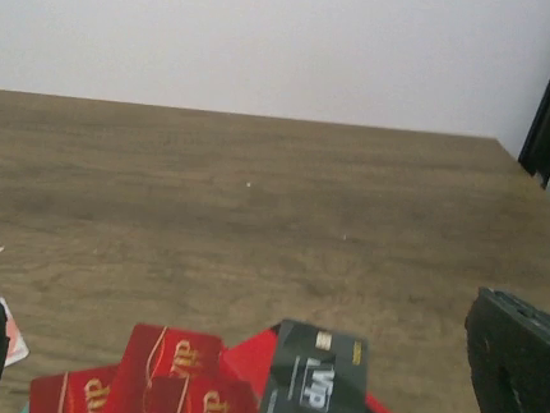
Operator: Going by the picture from the wrist, should the gripper shift up or shift down to point at the black card seen at (313, 399)?
Robot: Nudge it down.
Operator: Advance the TCP 20 centimeters along its approach direction: would it remain short of the black card seen at (313, 399)?
Robot: No
Operator: Is the black card seen at (313, 399) left or right of the gripper, and by how much?
Robot: Approximately 4.4 centimeters right.
